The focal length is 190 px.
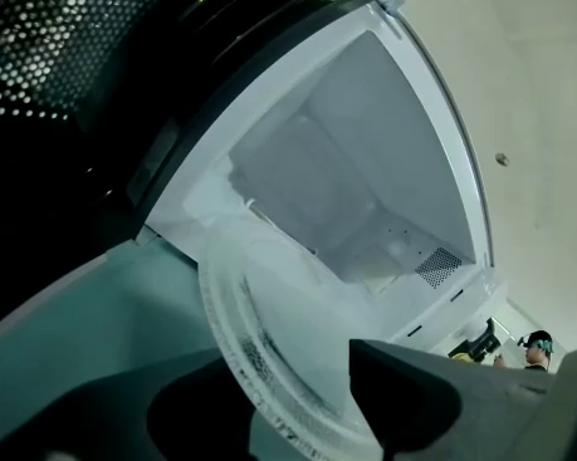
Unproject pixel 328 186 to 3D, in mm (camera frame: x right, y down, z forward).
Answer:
(83, -93, 390)

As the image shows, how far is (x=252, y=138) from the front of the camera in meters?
0.304

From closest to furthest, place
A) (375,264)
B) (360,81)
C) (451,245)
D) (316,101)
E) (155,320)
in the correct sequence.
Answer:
1. (155,320)
2. (360,81)
3. (451,245)
4. (316,101)
5. (375,264)

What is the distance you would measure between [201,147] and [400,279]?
0.292 m

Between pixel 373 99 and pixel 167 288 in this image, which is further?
pixel 373 99

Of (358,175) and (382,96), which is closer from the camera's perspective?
(382,96)

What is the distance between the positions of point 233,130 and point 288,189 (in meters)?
0.282

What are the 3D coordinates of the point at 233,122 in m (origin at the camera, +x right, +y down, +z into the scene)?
(-0.033, -0.063, 0.103)

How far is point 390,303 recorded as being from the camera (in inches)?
9.42

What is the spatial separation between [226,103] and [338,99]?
18.0 cm

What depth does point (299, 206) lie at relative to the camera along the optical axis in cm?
40.3

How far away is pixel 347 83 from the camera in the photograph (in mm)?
162

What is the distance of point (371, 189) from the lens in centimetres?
38.2

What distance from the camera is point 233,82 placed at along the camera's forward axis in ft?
0.254

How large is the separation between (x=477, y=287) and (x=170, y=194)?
353 mm

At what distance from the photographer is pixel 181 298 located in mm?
124

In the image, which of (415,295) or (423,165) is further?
(415,295)

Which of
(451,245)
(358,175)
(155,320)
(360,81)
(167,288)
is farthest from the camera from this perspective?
(358,175)

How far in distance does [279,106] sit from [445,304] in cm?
37.1

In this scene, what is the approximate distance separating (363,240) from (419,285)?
0.164 meters

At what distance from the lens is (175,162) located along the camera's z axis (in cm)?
9.4

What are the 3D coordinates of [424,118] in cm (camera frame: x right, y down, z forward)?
(10.2, -8.9, 11.6)

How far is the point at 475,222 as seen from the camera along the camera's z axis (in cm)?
15.0
